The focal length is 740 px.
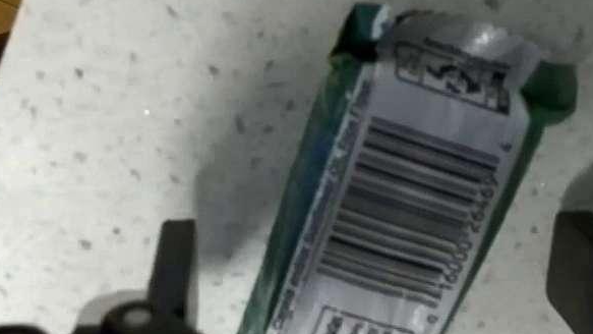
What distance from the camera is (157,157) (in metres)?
0.162

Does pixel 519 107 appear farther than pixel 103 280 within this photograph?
No

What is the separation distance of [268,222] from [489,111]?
0.181ft

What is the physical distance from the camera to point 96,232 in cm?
16.6

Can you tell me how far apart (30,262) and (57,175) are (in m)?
0.022

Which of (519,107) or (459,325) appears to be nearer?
(519,107)

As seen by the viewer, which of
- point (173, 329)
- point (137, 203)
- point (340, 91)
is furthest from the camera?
point (137, 203)

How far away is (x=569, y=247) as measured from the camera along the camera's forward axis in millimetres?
157

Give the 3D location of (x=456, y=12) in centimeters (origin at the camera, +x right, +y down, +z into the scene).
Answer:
(3.3, -3.2, 15.6)

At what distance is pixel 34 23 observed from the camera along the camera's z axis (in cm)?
15.3

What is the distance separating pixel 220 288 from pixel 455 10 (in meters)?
0.080

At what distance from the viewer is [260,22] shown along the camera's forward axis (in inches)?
6.11

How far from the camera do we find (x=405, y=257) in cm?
14.2

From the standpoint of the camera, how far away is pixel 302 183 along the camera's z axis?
0.144m

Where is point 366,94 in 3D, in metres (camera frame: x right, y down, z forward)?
(0.013, -0.013, 0.137)

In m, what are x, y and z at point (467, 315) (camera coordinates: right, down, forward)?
(0.039, 0.034, 0.175)

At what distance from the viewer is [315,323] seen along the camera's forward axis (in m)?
0.145

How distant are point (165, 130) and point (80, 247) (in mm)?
34

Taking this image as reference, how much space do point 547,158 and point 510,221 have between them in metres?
0.016

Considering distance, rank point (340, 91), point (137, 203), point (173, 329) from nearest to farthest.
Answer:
point (173, 329), point (340, 91), point (137, 203)

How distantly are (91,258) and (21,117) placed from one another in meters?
0.036

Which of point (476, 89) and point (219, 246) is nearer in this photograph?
point (476, 89)

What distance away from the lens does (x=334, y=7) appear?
155 mm
